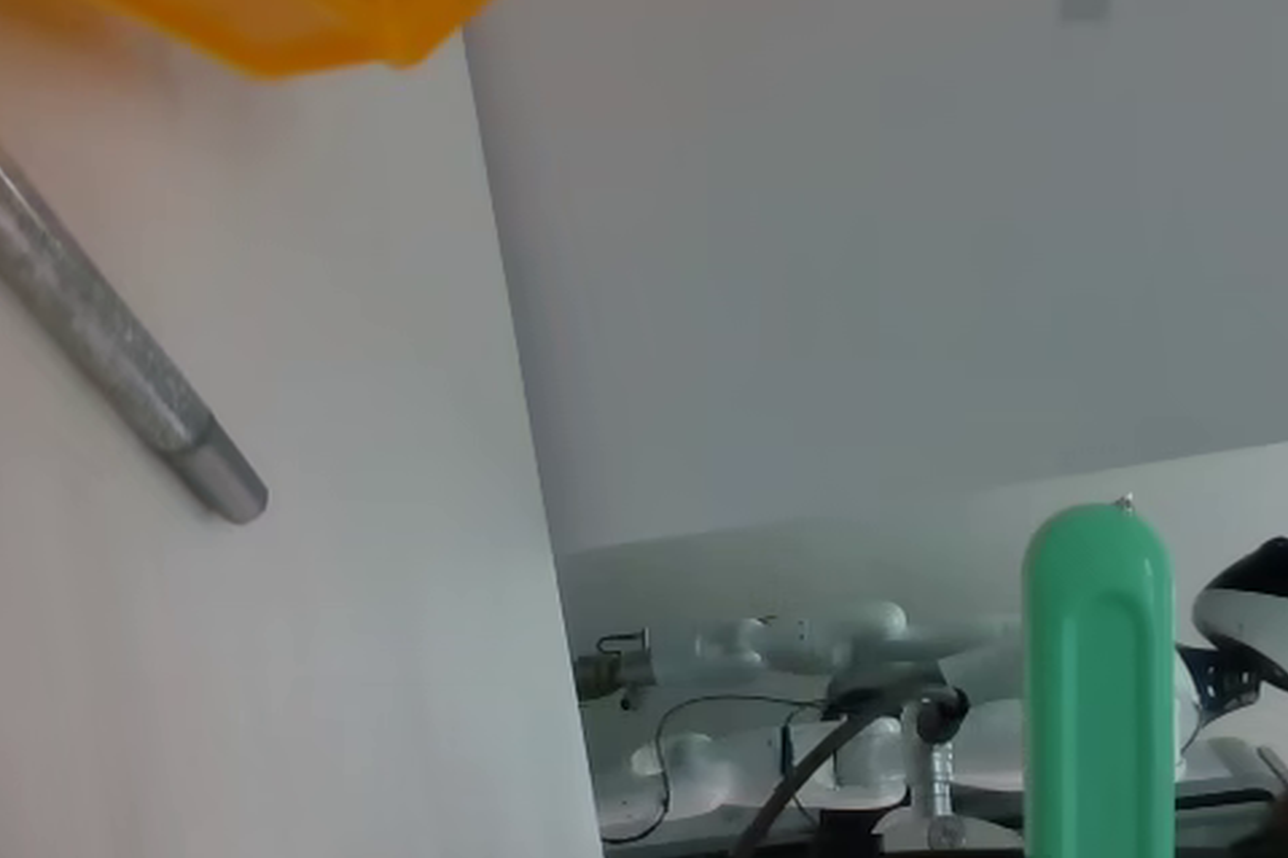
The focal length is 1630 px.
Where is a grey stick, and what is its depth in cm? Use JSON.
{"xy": [92, 334], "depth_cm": 32.6}
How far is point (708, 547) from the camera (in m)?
2.537
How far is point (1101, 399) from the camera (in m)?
0.703
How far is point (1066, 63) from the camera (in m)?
0.686
